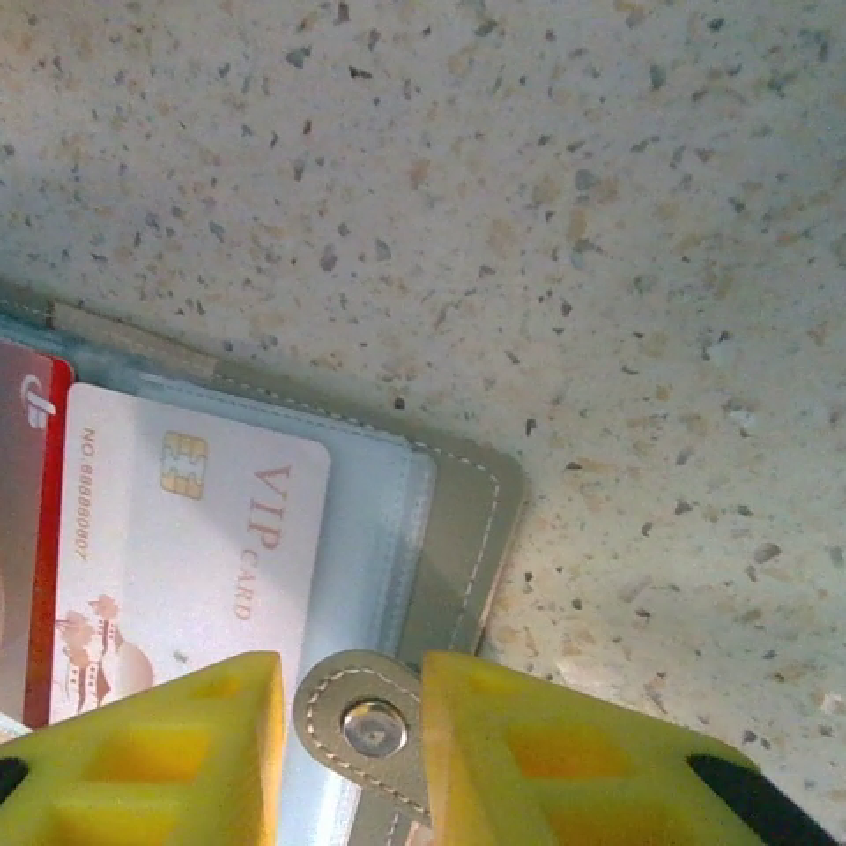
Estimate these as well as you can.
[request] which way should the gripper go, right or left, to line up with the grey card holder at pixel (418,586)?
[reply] Right
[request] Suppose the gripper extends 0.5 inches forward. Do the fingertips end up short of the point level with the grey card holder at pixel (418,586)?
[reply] Yes
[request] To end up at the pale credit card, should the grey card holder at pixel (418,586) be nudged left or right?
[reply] Left
